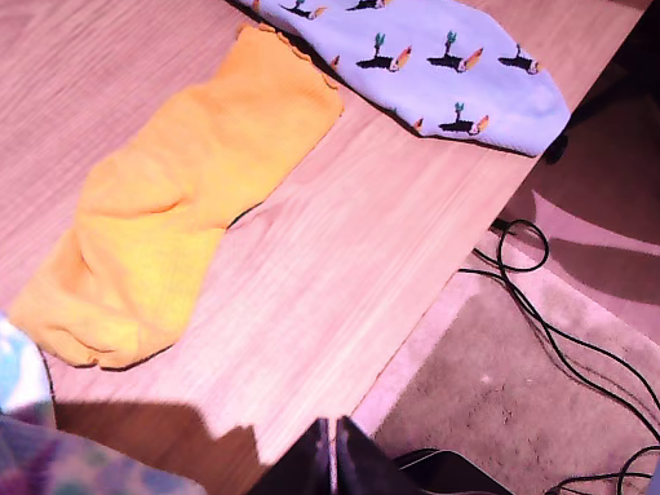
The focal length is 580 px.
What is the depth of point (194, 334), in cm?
27.1
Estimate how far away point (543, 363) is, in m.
1.186
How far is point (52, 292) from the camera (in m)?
0.248
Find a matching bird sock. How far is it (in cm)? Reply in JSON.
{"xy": [433, 49], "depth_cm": 34.9}
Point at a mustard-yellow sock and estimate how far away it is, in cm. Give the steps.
Pixel: (181, 185)
Edges: (110, 155), (222, 236)
Apparent size = √((222 - 110)² + (236 - 155)²) = 138 px
Real size ≈ 6.7 cm
Distance = focal length × real size / apparent size = 580 × 6.7 / 138 = 28.2 cm
